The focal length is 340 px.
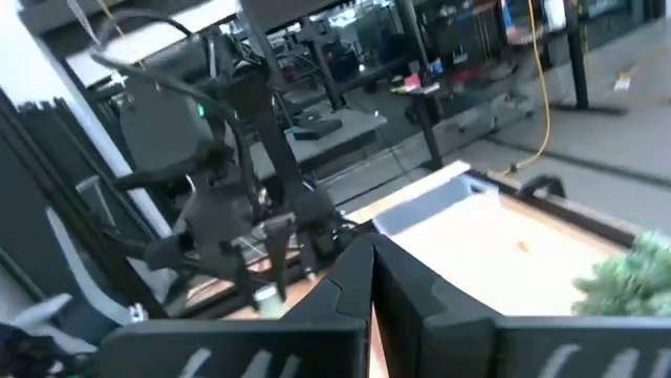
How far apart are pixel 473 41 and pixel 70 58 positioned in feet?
11.356

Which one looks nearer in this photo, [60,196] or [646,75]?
[60,196]

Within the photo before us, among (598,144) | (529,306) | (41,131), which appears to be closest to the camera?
(529,306)

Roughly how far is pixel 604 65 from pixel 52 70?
533.4 centimetres

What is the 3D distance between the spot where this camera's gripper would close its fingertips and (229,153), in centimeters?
23.2

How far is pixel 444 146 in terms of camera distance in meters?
3.374

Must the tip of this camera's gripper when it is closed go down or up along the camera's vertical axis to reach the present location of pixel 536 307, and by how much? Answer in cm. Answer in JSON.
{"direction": "down", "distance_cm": 13.1}

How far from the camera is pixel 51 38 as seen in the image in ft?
8.945

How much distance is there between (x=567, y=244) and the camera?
1.629ft

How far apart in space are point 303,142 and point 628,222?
1.611 metres

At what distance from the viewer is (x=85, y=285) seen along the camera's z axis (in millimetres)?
1354

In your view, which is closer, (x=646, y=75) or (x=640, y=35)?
(x=646, y=75)

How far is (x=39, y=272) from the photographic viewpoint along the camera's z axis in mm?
2338

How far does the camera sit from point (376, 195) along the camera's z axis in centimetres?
300.0

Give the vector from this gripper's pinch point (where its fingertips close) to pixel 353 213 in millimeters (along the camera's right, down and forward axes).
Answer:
(20, 44, 749)

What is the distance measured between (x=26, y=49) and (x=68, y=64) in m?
0.312

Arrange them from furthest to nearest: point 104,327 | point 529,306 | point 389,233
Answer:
1. point 104,327
2. point 389,233
3. point 529,306

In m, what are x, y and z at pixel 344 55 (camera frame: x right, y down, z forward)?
(0.028, -1.368, 3.471)

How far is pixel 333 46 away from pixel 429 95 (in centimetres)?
152.7

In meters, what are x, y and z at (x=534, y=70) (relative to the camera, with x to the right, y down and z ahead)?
(1.796, -1.098, 3.139)

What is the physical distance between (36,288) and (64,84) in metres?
1.795

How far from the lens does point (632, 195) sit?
176.7 cm

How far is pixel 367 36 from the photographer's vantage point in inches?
135.83

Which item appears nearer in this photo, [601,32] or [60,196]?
[60,196]

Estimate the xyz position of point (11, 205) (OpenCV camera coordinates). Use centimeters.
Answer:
(-233.2, 11.7, 236.6)

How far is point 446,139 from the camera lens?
3544 mm

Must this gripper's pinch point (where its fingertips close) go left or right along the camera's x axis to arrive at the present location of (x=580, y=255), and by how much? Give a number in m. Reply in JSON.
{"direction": "right", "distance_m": 0.322}
